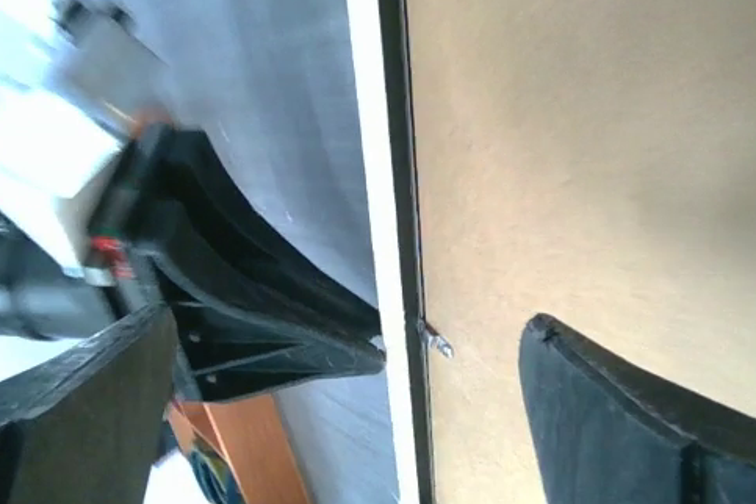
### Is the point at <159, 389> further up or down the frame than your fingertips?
down

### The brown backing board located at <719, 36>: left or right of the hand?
right

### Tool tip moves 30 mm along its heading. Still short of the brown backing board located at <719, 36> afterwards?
yes

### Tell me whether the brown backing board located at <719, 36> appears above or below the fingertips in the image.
above

